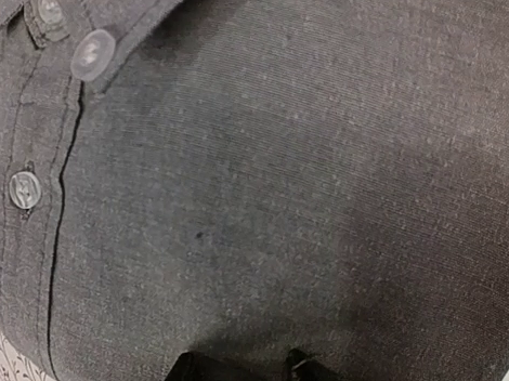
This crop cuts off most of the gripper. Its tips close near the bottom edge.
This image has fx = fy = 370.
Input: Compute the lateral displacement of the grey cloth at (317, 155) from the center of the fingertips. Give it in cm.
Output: Something like 1.7 cm right.
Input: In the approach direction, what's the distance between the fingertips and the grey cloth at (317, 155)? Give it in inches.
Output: 0.4 in in the pointing direction.
